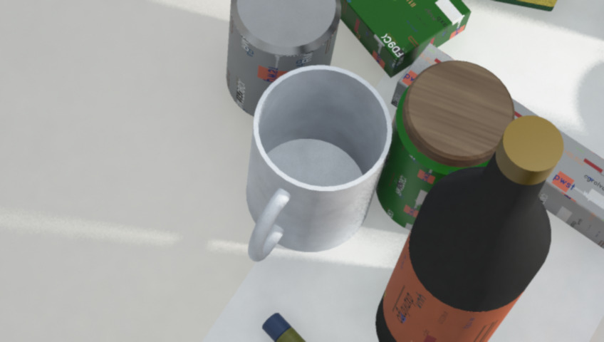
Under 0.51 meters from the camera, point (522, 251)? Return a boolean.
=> False
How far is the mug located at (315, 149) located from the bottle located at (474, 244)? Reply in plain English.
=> Best guess: 0.268 meters.
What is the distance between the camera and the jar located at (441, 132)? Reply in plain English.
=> Roughly 0.844 meters.
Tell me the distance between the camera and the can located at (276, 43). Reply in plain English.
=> Around 0.883 meters.
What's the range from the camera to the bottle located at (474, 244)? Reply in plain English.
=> About 0.722 meters from the camera.
